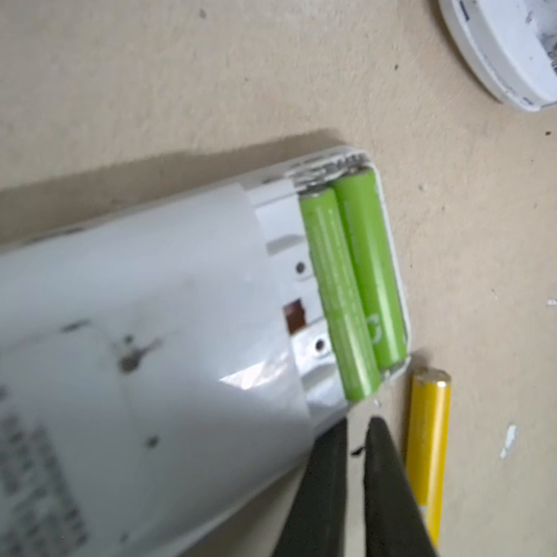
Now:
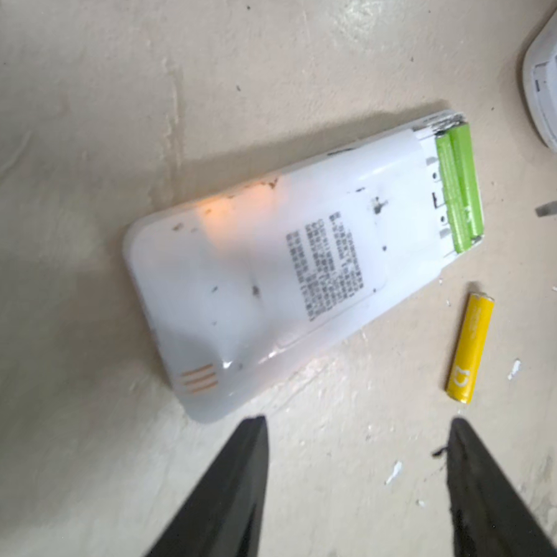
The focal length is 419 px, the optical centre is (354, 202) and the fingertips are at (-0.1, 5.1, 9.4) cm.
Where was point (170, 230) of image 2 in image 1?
out of view
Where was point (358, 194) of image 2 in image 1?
[71, 337]
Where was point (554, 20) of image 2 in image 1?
out of view
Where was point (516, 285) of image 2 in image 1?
[490, 325]
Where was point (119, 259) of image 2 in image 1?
out of view
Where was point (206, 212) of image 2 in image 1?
out of view
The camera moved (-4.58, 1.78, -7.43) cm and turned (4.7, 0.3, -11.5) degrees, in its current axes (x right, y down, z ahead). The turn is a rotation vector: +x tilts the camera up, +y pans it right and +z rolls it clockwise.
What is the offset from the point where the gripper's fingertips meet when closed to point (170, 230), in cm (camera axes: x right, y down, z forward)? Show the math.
Same point in image 1: out of view, so can't triangulate
Depth ≈ 10.4 cm
Right of the camera = (x - centre x) · depth / focal length = (170 - 354) · 10.4 / 419 = -4.6 cm
Down from the camera = (y - centre y) · depth / focal length = (230 - 202) · 10.4 / 419 = 0.7 cm
Offset = (right, down, depth) - fingertips = (-4.6, 0.7, 10.4) - (-0.1, 5.1, 9.4) = (-4.5, -4.4, 1.0) cm
Between the fingers? no
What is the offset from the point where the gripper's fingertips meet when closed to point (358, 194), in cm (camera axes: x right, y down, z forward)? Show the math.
Same point in image 1: (71, 337)
Lens distortion: small
Corrected for the turn = (71, 337) rotated by (-4.7, -0.3, 11.5) degrees = (35, 314)
Disparity in x = 35 - 358 = -323 px
Pixels from centre = 35 - 354 = -319 px
Depth = (focal length · move right - pixels from centre · move ahead) / disparity = (419 · (-4.58) - (-319) · (-7.43)) / (-323) = (-1919.02 - 2370.17) / (-323) = -4289.19 / (-323) = 13.3 cm
Right of the camera = (x - centre x) · depth / focal length = (358 - 354) · 13.3 / 419 = 0.1 cm
Down from the camera = (y - centre y) · depth / focal length = (194 - 202) · 13.3 / 419 = -0.3 cm
Offset = (right, down, depth) - fingertips = (0.1, -0.3, 13.3) - (-0.1, 5.1, 9.4) = (0.2, -5.4, 3.9) cm
Between the fingers? no
